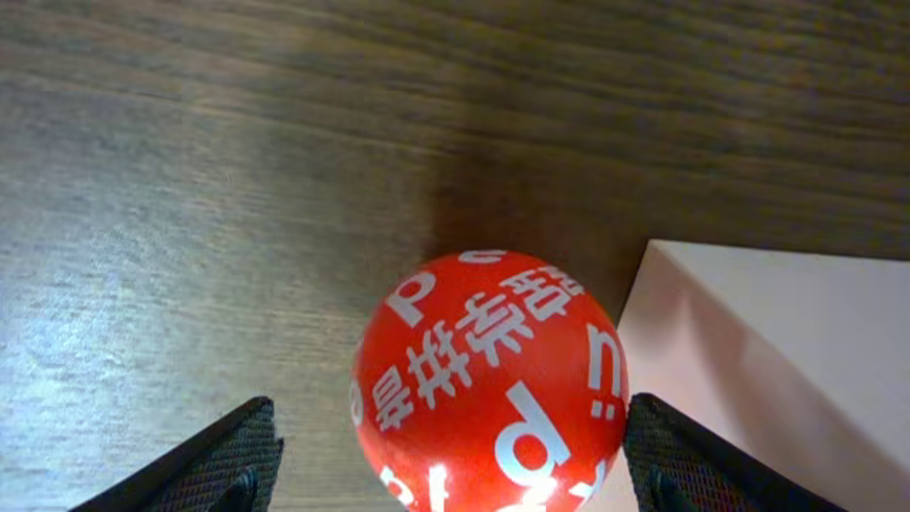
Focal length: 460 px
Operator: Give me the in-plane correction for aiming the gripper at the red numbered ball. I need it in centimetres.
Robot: Right by 0.7 cm and up by 1.7 cm.
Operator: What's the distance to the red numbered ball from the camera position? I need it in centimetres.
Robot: Roughly 8.1 cm.
